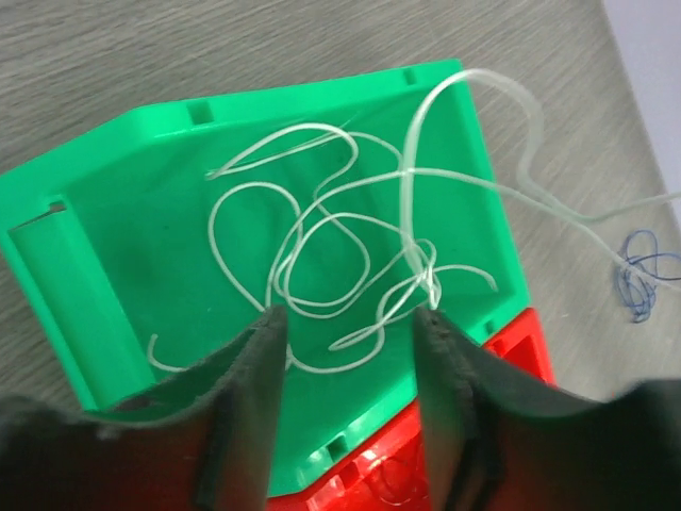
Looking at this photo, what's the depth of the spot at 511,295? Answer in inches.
Approximately 8.3 in.
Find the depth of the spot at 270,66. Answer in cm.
The depth is 23.8 cm.
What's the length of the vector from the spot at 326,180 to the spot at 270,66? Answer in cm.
roughly 6.4 cm
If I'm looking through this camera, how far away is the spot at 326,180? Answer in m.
0.246 m.
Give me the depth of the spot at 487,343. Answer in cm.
About 19.9 cm from the camera.
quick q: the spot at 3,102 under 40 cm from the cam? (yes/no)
yes
